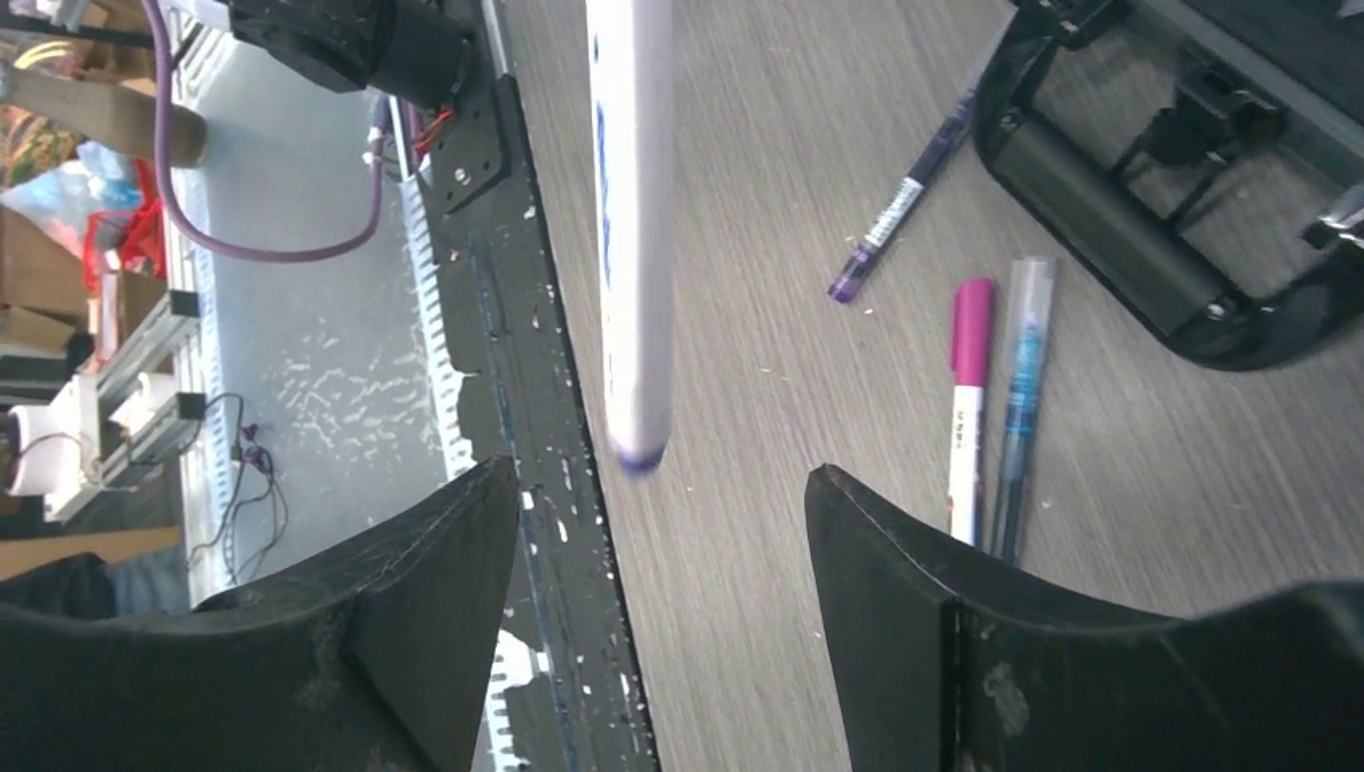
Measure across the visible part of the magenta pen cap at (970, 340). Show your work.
Actual size ≈ 4.1 cm
Endpoints: (966, 385), (976, 278)
Size in the image = √((976 - 966)² + (385 - 278)²) = 107 px
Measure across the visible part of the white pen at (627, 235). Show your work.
Actual size ≈ 1.2 cm
Endpoints: (599, 236), (671, 235)
Size in the image = √((671 - 599)² + (236 - 235)²) = 72 px
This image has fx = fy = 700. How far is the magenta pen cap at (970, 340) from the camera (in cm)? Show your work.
Distance = focal length × actual size / size in the image = 700 × 4.1 / 107 = 26.8 cm
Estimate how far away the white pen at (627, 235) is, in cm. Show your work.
Distance = focal length × actual size / size in the image = 700 × 1.2 / 72 = 11.7 cm
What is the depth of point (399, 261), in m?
0.516
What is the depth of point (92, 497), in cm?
86.1
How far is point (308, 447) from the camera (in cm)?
58.2
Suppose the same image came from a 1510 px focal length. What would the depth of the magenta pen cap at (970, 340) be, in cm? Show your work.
Distance = focal length × actual size / size in the image = 1510 × 4.1 / 107 = 57.9 cm
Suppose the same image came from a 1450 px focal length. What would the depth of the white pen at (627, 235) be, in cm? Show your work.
Distance = focal length × actual size / size in the image = 1450 × 1.2 / 72 = 24.2 cm
